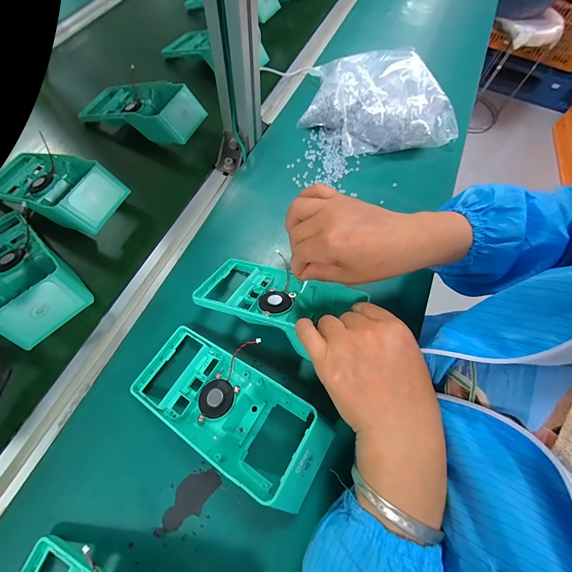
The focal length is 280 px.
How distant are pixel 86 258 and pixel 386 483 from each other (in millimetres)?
384

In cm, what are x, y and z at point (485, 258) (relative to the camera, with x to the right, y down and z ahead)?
(18.0, -2.5, 25.6)

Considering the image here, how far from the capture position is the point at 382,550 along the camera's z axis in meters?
0.170

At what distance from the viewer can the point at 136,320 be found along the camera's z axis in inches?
12.54

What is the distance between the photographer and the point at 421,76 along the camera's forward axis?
1.429ft

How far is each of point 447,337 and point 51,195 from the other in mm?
471

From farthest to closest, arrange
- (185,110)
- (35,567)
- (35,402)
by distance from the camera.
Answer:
(185,110) → (35,402) → (35,567)

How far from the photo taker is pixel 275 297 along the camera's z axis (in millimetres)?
305

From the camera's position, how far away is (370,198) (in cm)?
41.1

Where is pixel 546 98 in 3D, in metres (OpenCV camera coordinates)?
(1.558, -1.123, 1.700)

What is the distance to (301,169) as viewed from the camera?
0.421 m

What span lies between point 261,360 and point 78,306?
0.200 metres

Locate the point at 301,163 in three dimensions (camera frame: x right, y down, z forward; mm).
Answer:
(24, -183, 427)

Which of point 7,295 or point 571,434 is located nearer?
point 571,434

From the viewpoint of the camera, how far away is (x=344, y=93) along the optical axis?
0.421 meters

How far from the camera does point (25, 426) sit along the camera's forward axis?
0.904ft

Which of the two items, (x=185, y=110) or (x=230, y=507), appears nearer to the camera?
(x=230, y=507)

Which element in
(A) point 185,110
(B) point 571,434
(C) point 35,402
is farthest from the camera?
(A) point 185,110

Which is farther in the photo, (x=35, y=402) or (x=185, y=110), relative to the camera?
(x=185, y=110)

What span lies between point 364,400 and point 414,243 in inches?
5.30

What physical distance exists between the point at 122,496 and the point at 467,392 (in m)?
0.298

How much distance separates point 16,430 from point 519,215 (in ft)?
1.643

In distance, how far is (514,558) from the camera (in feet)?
0.444
